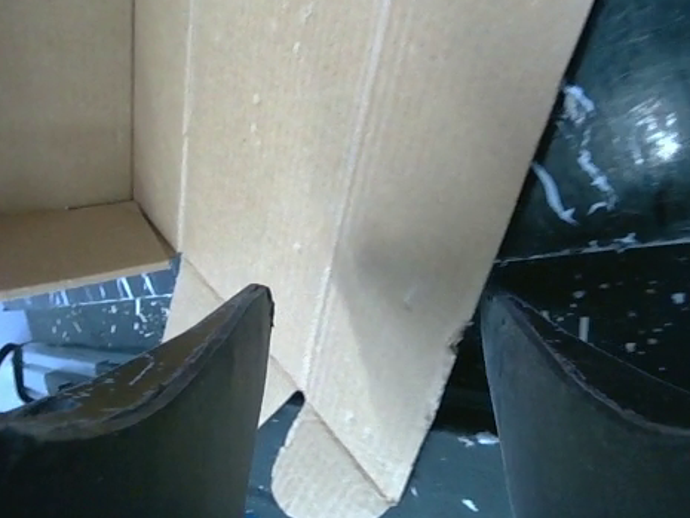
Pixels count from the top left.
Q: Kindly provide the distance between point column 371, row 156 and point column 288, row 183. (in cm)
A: roughly 3.9 centimeters
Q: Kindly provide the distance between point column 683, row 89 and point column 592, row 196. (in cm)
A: roughly 2.5 centimeters
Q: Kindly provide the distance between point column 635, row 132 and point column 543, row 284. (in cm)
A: roughly 4.5 centimeters
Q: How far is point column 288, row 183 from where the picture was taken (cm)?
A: The depth is 18.3 centimeters.
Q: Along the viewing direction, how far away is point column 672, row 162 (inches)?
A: Estimated at 3.8 inches.
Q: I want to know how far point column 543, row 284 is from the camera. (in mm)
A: I'd estimate 134 millimeters.
